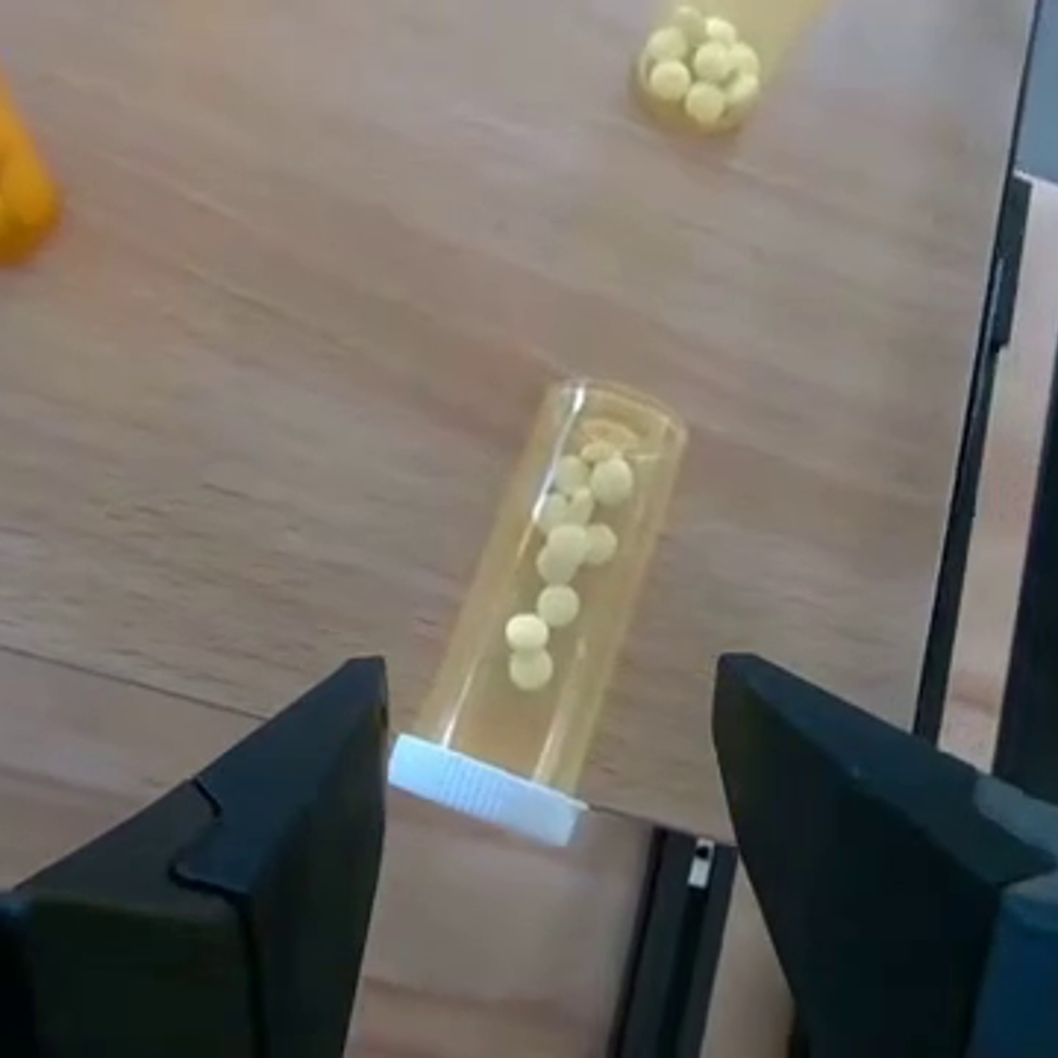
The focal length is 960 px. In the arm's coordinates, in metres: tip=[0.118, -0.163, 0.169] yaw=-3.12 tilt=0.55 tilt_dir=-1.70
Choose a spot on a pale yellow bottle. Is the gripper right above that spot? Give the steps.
Pale yellow bottle: at (495, 747)
Going straight down, the gripper lands at: (525, 694)
Error right in the picture ≈ -0.005 m
Error up in the picture ≈ -0.008 m
Picture right, in the arm's axes = (cos(yaw), sin(yaw)) = (cos(-3.12), sin(-3.12)) = (-1.000, -0.022)
Picture up, in the arm's axes = (-sin(yaw), cos(yaw)) = (0.022, -1.000)
Move = error right × picture right + error up × picture up = -0.005 × (-1.000, -0.022) + (-0.008) × (0.022, -1.000) = (0.005, 0.008) m
Goal = tip + move = (0.118, -0.163) + (0.005, 0.008) = (0.123, -0.155) m
Distance to move = √(0.005² + 0.008²) = 0.009 m
Lined up (within 0.02 m)? 0.009 < 0.02, so yes
